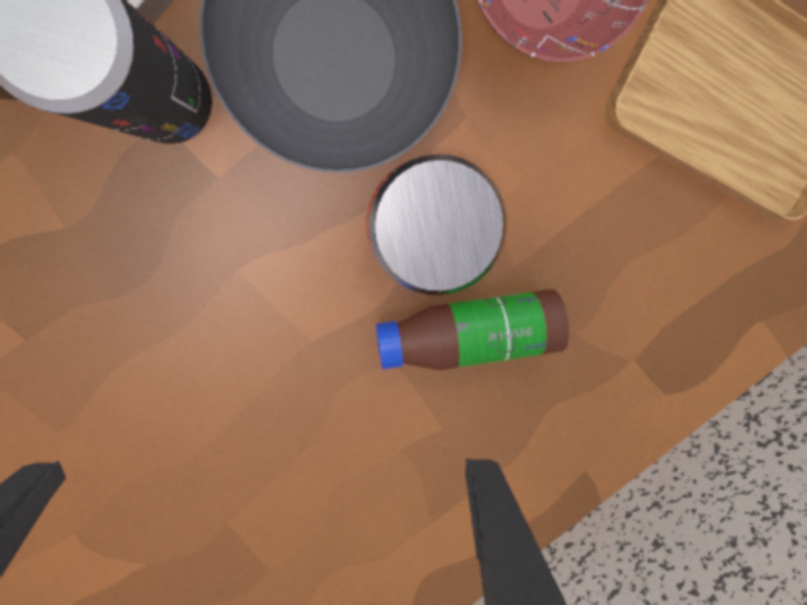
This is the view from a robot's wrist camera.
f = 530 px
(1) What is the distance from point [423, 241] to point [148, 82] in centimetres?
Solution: 16.2
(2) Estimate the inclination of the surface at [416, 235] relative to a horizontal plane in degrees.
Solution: 0
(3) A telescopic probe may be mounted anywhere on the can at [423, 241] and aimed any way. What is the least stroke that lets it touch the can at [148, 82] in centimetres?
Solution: 10.7
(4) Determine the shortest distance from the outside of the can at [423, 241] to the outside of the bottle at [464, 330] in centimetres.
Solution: 0.8
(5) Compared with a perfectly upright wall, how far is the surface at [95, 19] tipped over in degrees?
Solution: 90
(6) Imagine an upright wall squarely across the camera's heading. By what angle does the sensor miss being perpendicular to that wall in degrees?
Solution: 14
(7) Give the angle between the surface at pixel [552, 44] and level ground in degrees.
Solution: 50
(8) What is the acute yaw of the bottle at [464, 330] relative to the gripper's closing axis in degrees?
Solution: 6
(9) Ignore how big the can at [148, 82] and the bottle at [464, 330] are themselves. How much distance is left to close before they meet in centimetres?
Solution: 15.6
